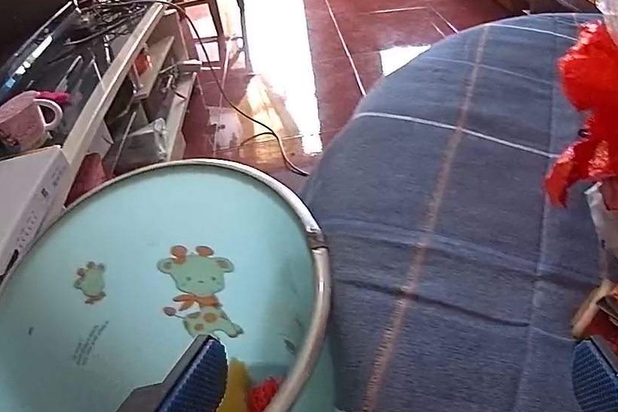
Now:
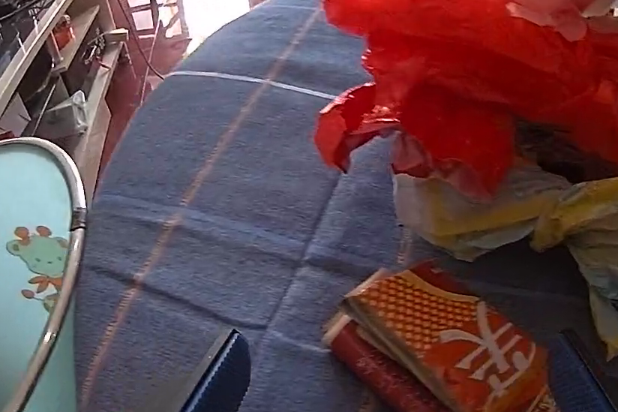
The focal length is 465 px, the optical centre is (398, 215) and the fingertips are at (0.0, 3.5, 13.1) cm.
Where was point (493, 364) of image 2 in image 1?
out of view
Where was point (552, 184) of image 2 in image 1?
out of view
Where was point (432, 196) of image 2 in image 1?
out of view
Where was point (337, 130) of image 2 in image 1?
[565, 177]
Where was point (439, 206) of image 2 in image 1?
out of view
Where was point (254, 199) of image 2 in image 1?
[486, 227]
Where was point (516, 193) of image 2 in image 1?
out of view
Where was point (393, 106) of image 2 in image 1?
[610, 162]
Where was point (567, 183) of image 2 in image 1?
out of view
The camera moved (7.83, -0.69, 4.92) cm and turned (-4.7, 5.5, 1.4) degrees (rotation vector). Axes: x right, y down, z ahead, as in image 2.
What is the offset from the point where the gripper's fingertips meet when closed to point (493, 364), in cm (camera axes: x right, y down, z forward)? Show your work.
Match in image 1: out of view, so can't triangulate
Depth by eye: about 12.4 cm
Right of the camera: about 2.7 cm
Down from the camera: about 4.2 cm
From the fingertips = (right, down, depth) - fingertips = (2.7, 4.2, 12.4) - (0.0, 3.5, 13.1) = (2.7, 0.7, -0.7) cm
If I closed now, would that point be between the fingertips? maybe
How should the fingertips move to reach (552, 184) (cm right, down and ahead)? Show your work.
Match in image 1: out of view, so can't triangulate
Depth by eye: about 14.5 cm
Right of the camera: about 5.0 cm
Down from the camera: about -1.0 cm
From the fingertips = (right, down, depth) - fingertips = (5.0, -1.0, 14.5) - (0.0, 3.5, 13.1) = (5.0, -4.5, 1.4) cm
If I closed now, would that point be between the fingertips? no
